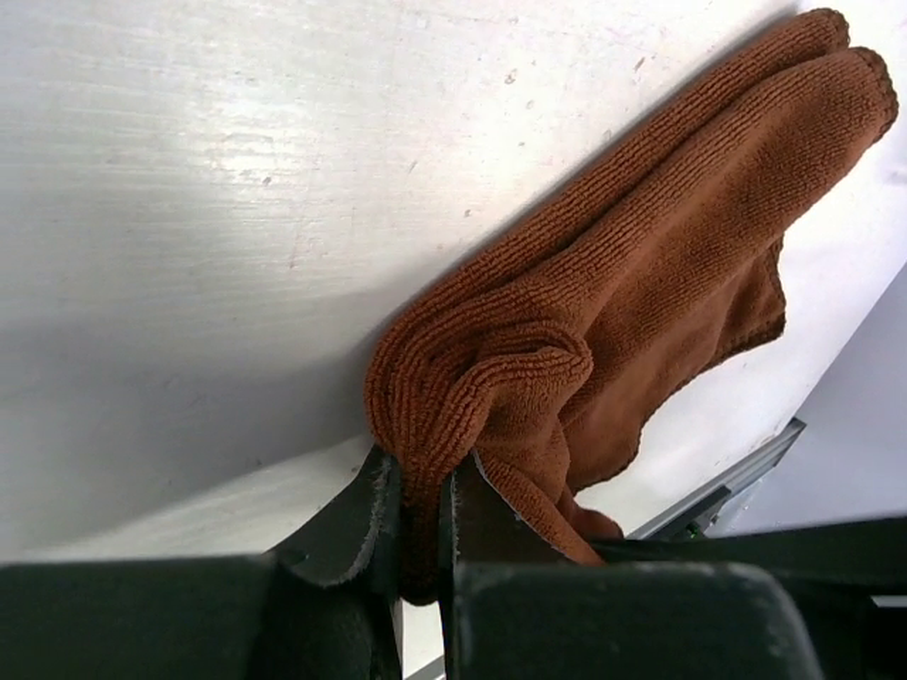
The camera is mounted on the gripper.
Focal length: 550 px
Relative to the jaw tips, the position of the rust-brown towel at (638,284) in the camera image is higher.
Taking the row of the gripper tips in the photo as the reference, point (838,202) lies above it.
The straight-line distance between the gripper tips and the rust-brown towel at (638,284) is 0.078 m.
